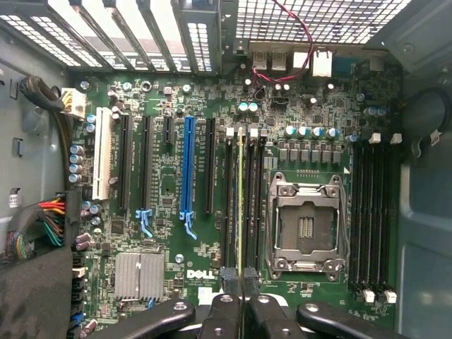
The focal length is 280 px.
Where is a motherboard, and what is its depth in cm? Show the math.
Location: (205, 176)
Edges: (83, 198), (397, 196)
Size in the image = √((397 − 83)² + (198 − 196)²) = 314 px
Actual size ≈ 30.7 cm
Distance = focal length × actual size ÷ size in the image = 280 × 30.7 ÷ 314 = 27.4 cm
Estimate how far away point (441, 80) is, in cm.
22.2
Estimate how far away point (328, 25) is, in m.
0.211
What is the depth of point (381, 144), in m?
0.266
